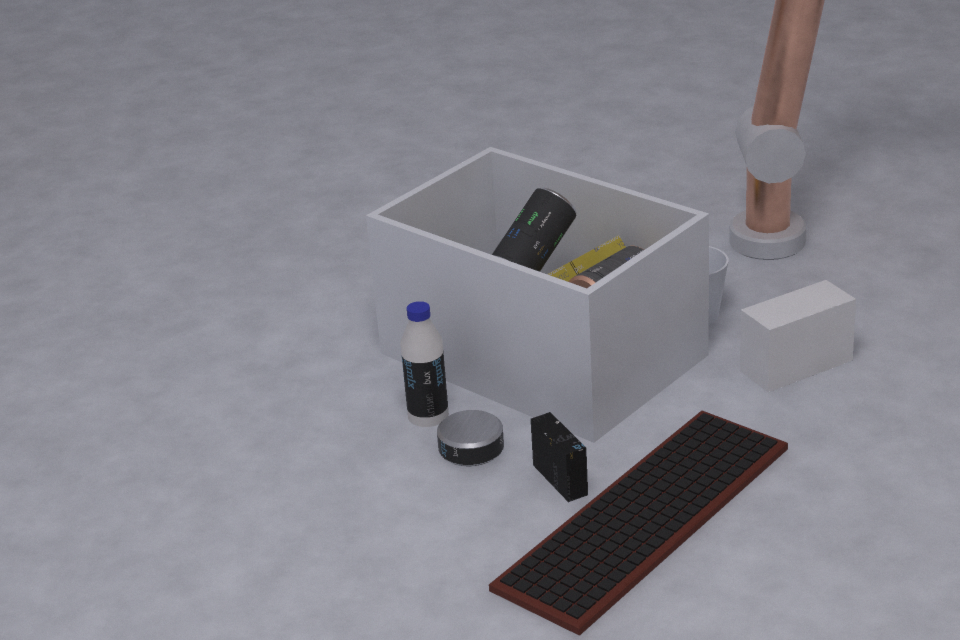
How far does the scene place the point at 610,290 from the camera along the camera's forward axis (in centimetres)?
213.5

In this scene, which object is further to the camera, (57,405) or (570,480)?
(57,405)

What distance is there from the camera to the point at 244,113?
320.2 cm

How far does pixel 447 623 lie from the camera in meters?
1.93

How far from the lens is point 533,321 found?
86.15 inches

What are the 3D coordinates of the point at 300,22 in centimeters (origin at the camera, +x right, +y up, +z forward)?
(-37.6, 62.3, 359.6)

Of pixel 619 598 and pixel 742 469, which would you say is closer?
pixel 619 598

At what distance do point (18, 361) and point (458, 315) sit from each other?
0.67 metres

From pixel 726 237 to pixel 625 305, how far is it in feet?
1.78

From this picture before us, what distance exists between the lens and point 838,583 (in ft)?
6.38

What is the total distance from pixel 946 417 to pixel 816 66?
3.861 ft

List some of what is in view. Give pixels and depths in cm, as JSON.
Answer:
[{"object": "can", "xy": [470, 438], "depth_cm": 217.6}, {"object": "bottle", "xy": [423, 368], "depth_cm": 222.1}]

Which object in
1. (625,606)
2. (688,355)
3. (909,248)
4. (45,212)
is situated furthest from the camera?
(45,212)

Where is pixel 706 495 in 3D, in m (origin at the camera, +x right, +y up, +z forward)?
(0.273, -0.212, 2.072)

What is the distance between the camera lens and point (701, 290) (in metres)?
2.31

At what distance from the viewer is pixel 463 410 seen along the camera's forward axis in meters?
2.30

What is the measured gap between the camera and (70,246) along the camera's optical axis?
9.124ft

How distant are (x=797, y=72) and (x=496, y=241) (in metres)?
0.50
